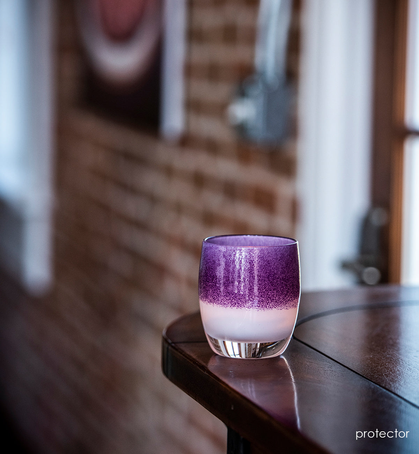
Query: Can u tell how long the glass rim at [245, 235] is
A: 0.039 m
B: 0.071 m
Result: B
Query: Give me the width of the purple and white glass cup at [249, 293], please.
A: 0.074 m
B: 0.357 m
C: 0.162 m
D: 0.034 m
Result: A
